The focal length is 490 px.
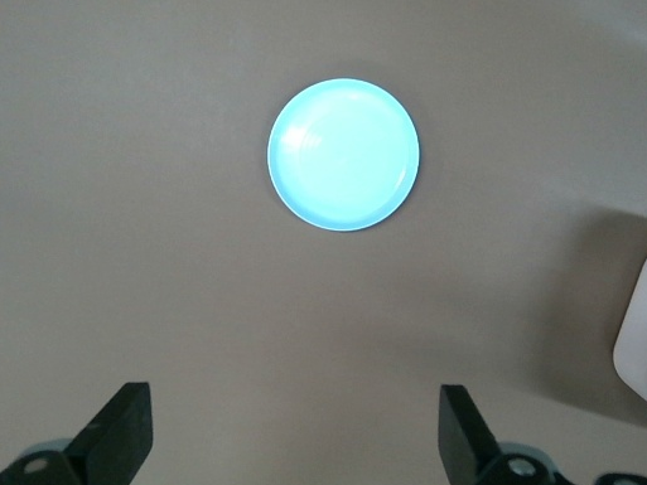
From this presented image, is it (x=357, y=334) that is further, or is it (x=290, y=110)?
(x=357, y=334)

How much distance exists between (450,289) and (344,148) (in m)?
0.225

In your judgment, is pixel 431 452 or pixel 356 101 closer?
pixel 356 101

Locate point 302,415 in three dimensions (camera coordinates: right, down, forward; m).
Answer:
(-0.028, 0.229, 0.655)

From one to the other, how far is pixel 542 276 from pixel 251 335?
0.383 meters

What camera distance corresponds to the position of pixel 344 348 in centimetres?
64.2

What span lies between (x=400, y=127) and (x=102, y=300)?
1.469 ft

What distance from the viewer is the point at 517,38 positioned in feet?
1.934

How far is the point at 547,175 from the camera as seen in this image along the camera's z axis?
1.989 feet

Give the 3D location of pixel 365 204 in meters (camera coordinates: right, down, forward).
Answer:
(0.052, -0.048, 0.615)

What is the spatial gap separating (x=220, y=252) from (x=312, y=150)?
17.7 centimetres

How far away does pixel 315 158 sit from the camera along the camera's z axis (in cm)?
61.0

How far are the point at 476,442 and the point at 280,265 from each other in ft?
1.721

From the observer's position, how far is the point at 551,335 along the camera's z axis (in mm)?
628

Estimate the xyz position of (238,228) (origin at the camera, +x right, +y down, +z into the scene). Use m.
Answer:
(-0.109, -0.018, 0.631)

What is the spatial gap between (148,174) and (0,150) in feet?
0.656

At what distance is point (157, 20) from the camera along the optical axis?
60.7 centimetres

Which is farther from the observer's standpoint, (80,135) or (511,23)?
(80,135)

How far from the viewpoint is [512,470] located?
10.5 cm

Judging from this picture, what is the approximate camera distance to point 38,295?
0.653m

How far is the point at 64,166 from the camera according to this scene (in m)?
0.632
